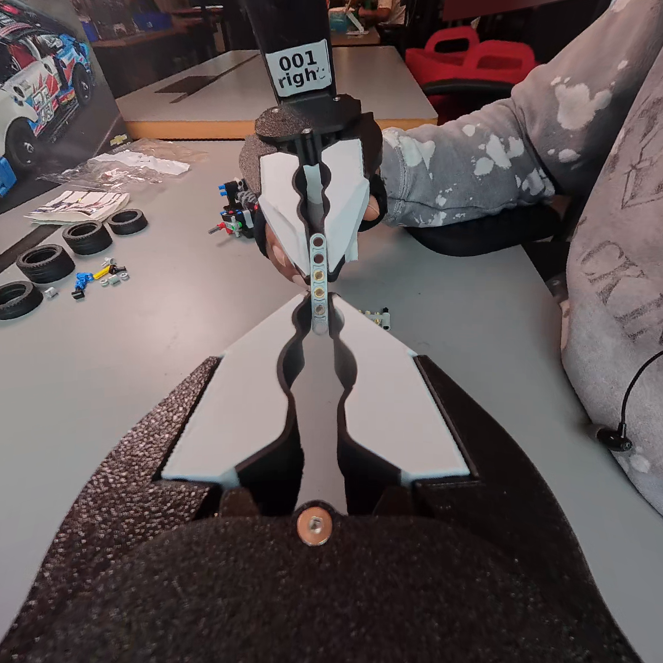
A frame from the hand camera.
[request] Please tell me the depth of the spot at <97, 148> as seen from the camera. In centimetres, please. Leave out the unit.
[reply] 53.7
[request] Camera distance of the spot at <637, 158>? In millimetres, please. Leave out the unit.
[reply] 209
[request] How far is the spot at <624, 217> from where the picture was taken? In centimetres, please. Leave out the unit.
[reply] 21.0
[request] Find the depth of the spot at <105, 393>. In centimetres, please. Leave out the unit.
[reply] 23.1
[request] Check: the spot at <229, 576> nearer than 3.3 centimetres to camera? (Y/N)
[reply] N
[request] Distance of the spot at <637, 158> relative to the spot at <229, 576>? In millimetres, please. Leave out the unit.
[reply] 315
